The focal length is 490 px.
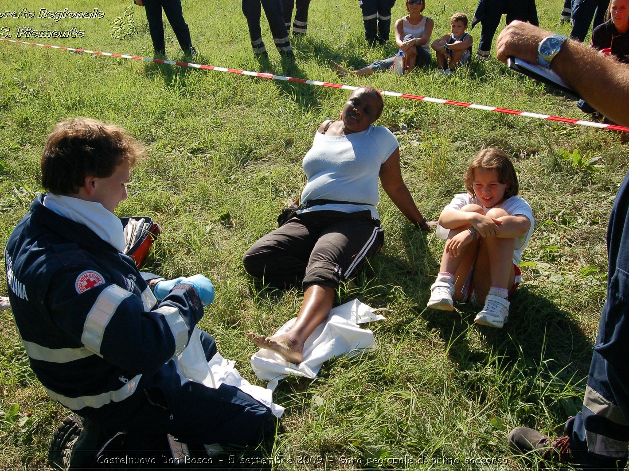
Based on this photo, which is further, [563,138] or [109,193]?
[563,138]

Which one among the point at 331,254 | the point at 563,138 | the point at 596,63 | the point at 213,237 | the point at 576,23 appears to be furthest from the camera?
the point at 576,23

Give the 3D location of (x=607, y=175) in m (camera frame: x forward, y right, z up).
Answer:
(4.27, 2.49, 0.51)

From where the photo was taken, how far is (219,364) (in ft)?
9.02

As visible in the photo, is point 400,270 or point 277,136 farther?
point 277,136

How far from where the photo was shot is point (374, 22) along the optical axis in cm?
795

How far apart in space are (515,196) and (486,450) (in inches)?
60.4

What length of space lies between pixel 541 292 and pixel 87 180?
2.76 meters

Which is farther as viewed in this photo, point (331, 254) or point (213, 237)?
point (213, 237)

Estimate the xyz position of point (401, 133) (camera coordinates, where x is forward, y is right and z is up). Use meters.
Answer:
(5.18, 0.91, 1.07)

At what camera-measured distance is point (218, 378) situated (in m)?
2.50

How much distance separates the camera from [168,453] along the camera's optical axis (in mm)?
2247

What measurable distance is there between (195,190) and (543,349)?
311cm

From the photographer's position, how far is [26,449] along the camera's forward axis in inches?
96.7

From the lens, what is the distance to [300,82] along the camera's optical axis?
622cm

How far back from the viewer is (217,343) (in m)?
3.02

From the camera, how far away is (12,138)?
5520mm

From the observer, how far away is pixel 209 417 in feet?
7.58

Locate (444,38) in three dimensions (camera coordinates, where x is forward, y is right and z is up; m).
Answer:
(6.83, 1.79, 2.71)

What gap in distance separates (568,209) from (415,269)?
4.80 ft

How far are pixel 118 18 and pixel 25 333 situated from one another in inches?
412

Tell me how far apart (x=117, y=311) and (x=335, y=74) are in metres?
5.41

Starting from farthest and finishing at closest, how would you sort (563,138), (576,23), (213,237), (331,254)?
(576,23), (563,138), (213,237), (331,254)
